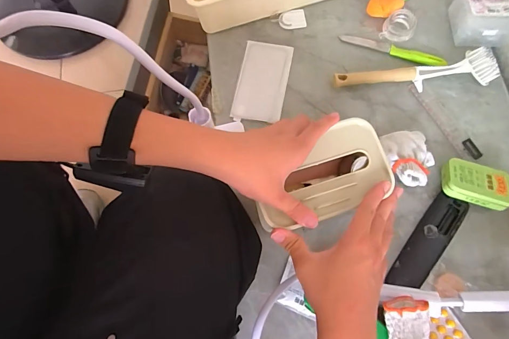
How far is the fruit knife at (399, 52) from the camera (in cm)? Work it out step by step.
Opposite edges: (342, 35), (444, 66)
Real span across the line of sight ≈ 18.4 cm
Apparent span = √((444 − 342)² + (66 − 35)²) = 107 px
Focal length ≈ 310 px
Depth = focal length × real span ÷ apparent span = 310 × 18.4 ÷ 107 = 53.3 cm
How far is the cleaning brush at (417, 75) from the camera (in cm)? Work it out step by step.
Opposite edges: (335, 86), (495, 57)
Real span across the line of sight ≈ 26.8 cm
Apparent span = √((495 − 335)² + (86 − 57)²) = 163 px
Depth = focal length × real span ÷ apparent span = 310 × 26.8 ÷ 163 = 51.0 cm
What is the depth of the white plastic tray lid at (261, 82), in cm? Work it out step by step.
Opposite edges: (270, 43), (254, 121)
Real span across the line of sight ≈ 13.6 cm
Apparent span = √((270 − 254)² + (121 − 43)²) = 80 px
Depth = focal length × real span ÷ apparent span = 310 × 13.6 ÷ 80 = 52.7 cm
